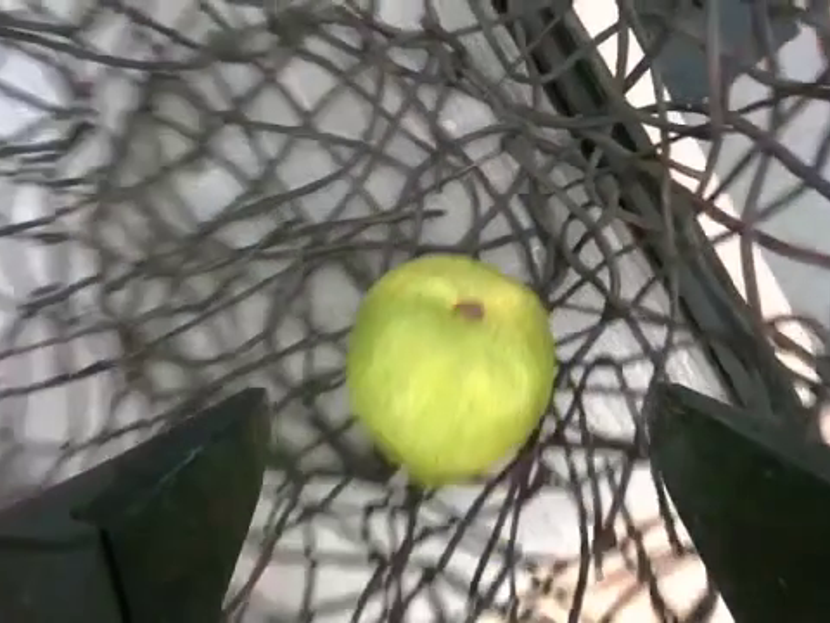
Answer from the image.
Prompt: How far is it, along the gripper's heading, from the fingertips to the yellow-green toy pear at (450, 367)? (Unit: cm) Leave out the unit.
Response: 7.0

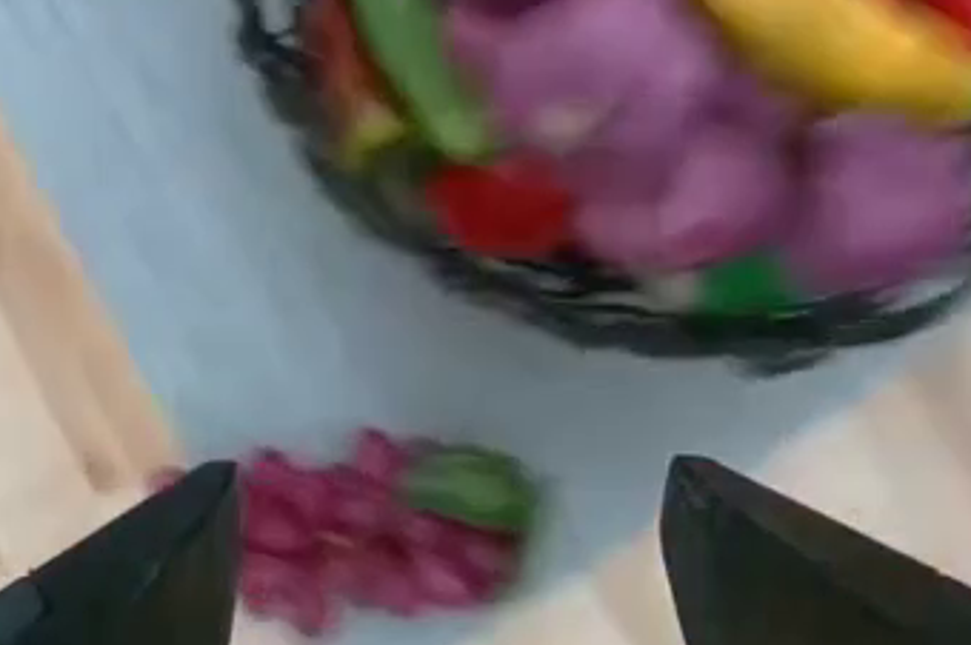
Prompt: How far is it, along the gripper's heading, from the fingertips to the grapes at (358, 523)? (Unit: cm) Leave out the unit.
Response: 19.6

